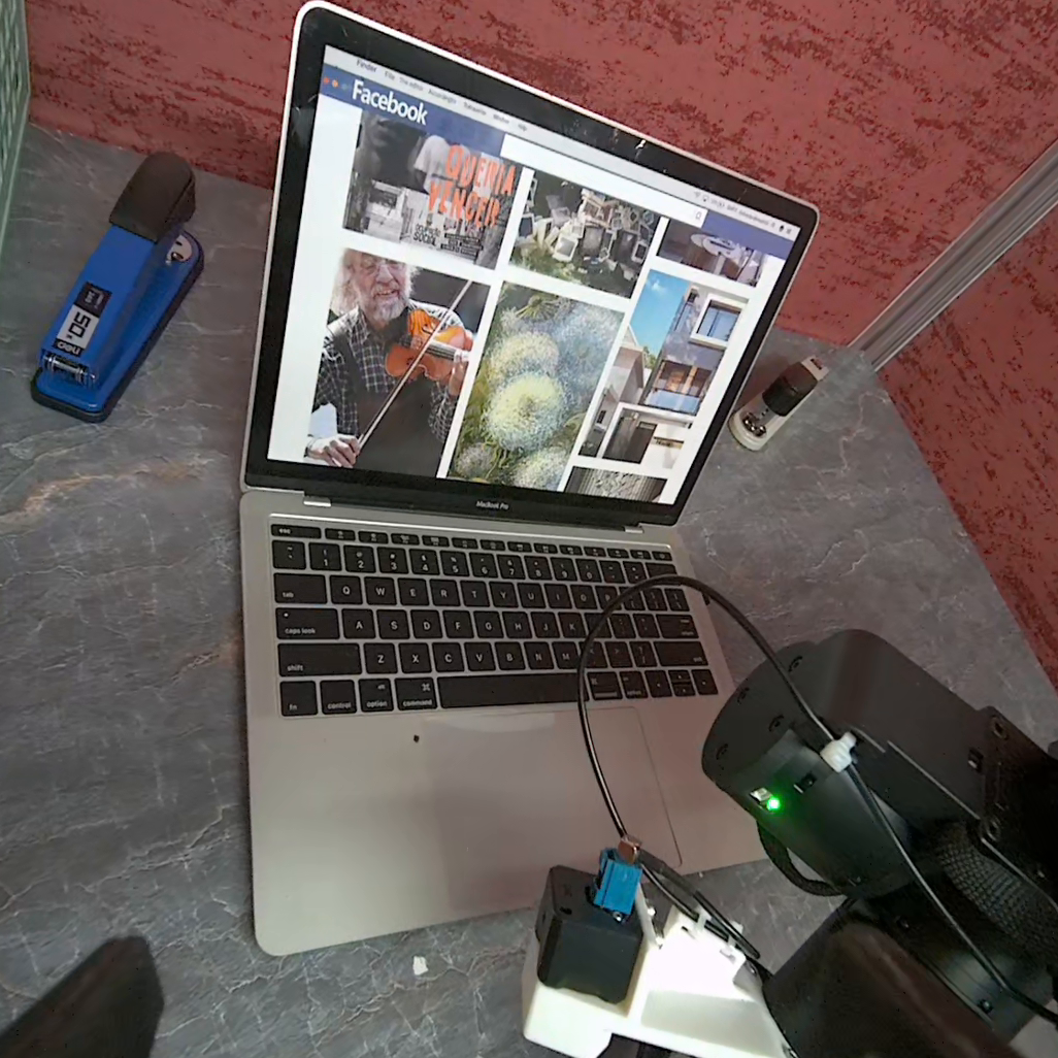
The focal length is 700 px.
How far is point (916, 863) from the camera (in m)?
0.206
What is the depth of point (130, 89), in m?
0.469
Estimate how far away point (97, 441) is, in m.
0.360
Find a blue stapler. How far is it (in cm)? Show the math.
Location: (136, 278)
Edge pixels: (65, 412), (192, 173)
Apparent size = √((192 - 65)² + (412 - 173)²) = 271 px
Physical size ≈ 15.0 cm
Distance from the camera = focal length × physical size / apparent size = 700 × 15.0 / 271 = 38.7 cm
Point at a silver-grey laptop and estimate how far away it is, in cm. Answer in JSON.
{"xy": [528, 278], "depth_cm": 36.4}
